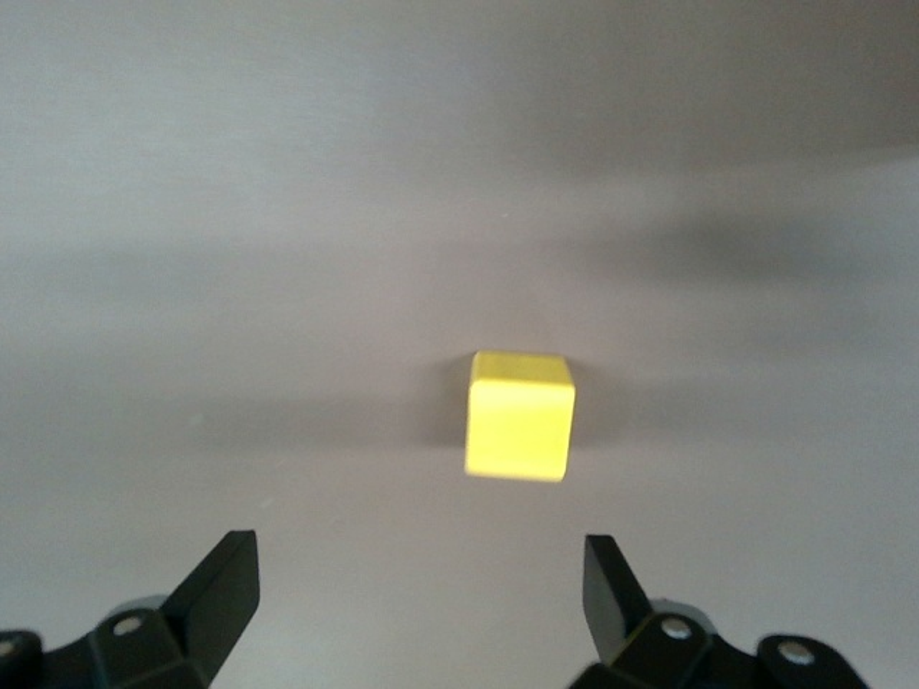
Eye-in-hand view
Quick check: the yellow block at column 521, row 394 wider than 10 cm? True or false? False.
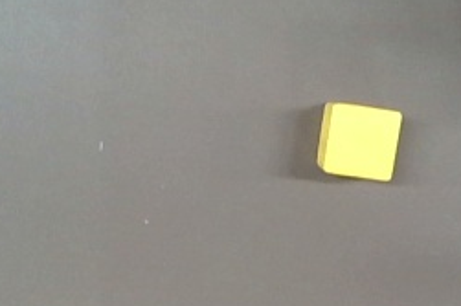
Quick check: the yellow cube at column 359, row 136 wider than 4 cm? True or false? True.
